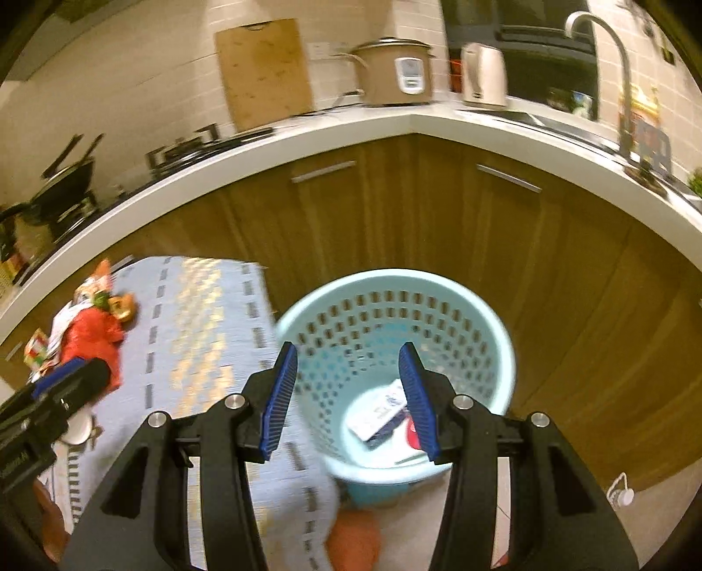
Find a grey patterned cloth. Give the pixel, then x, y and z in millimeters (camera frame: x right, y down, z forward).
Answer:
[202, 334], at (-147, 48, 238)

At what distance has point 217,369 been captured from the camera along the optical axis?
0.21 m

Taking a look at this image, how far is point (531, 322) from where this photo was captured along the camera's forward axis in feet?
1.65

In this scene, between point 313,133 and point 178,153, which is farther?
point 178,153

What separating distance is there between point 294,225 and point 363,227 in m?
0.18

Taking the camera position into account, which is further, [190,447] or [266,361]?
[266,361]

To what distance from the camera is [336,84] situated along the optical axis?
899 mm

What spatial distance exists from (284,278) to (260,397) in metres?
0.57

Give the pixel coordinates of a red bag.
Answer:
[90, 334]

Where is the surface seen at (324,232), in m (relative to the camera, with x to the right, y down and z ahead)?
(-0.058, -0.124, 0.619)

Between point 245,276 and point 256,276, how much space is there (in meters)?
0.02

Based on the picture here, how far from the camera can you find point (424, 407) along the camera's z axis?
78mm

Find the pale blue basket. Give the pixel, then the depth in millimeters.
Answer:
[496,334], 261 millimeters

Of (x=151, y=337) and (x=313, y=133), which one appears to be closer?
(x=151, y=337)

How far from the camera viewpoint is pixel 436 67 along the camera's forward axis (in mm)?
838

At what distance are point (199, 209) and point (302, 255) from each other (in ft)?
0.86

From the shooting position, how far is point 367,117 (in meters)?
0.52

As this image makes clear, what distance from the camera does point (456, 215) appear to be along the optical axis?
0.60m

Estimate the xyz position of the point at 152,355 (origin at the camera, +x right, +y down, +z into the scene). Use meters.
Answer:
(-0.206, 0.073, 0.221)

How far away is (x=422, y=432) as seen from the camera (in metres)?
0.08
